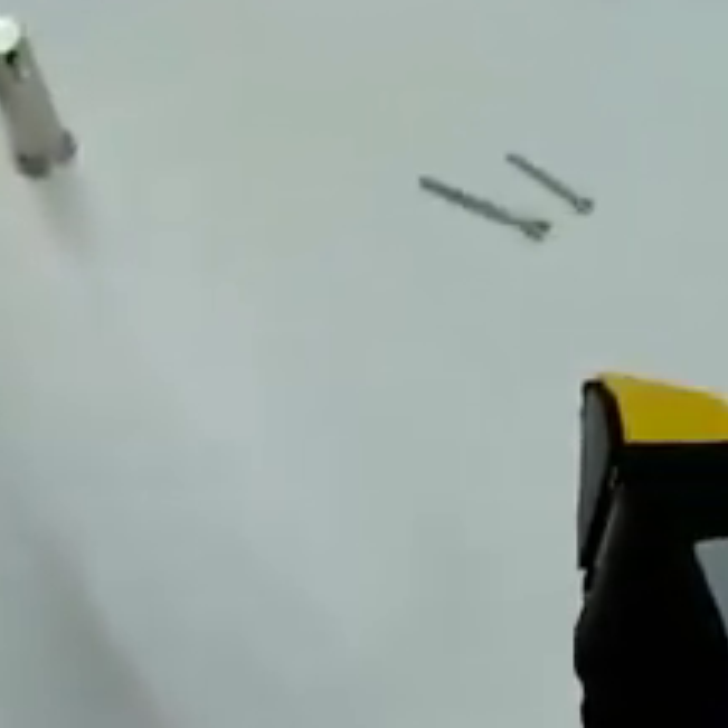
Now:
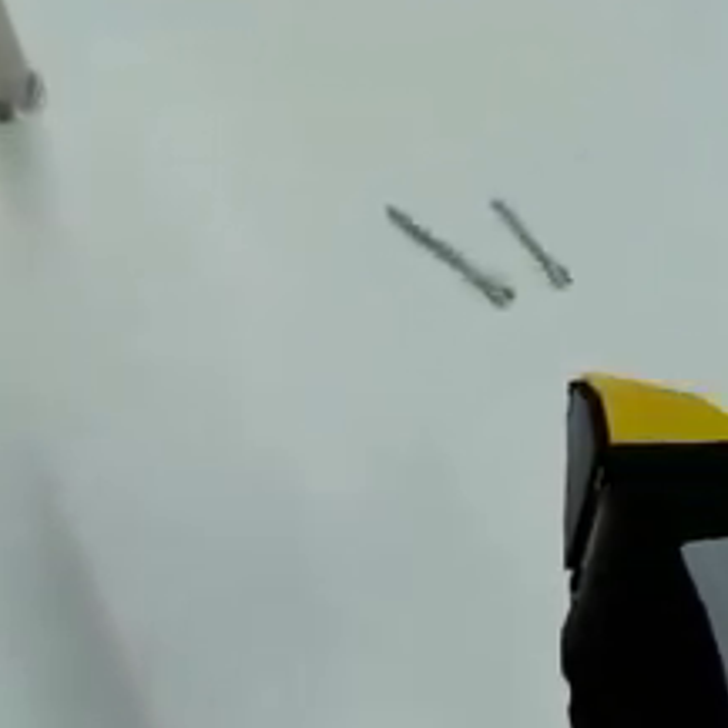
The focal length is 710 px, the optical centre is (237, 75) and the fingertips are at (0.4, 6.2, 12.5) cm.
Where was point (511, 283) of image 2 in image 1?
[544, 216]
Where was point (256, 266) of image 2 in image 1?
[314, 253]
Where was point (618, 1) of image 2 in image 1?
out of view
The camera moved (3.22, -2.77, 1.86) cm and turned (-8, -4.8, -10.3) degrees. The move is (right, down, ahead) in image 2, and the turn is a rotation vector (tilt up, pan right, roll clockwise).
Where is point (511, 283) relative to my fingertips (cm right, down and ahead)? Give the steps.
In image 1: (544, 216)
Lens distortion: large, but it has little effect on this depth
With the camera's turn undone = (544, 216) rotated by (8, 4.8, 10.3) degrees = (587, 177)
Shift in y = 177 - 283 = -106 px
Pixels from centre = 177 - 75 = 102 px
Depth = (focal length × move down - pixels from centre × move ahead) / shift = (710 × (-2.77) - 102 × 1.86) / (-106) = (-1966.7 - 189.72) / (-106) = -2156.42 / (-106) = 20.3 cm
Right of the camera ≈ 8.6 cm
Down from the camera ≈ 6.5 cm
Offset = (right, down, depth) - fingertips = (8.6, 6.5, 20.3) - (0.4, 6.2, 12.5) = (8.2, 0.3, 7.8) cm
Between the fingers? no
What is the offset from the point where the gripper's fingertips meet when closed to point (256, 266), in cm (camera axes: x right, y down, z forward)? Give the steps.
In image 1: (314, 253)
Lens distortion: small
With the camera's turn undone = (314, 253) rotated by (8, 4.8, 10.3) degrees = (348, 168)
Shift in y = 168 - 266 = -98 px
Pixels from centre = 168 - 75 = 93 px
Depth = (focal length × move down - pixels from centre × move ahead) / shift = (710 × (-2.77) - 93 × 1.86) / (-98) = (-1966.7 - 172.98) / (-98) = -2139.68 / (-98) = 21.8 cm
Right of the camera = (x - centre x) × depth / focal length = (256 - 237) × 21.8 / 710 = 0.6 cm
Down from the camera = (y - centre y) × depth / focal length = (266 - 75) × 21.8 / 710 = 5.9 cm
Offset = (right, down, depth) - fingertips = (0.6, 5.9, 21.8) - (0.4, 6.2, 12.5) = (0.2, -0.3, 9.3) cm
Between the fingers? no
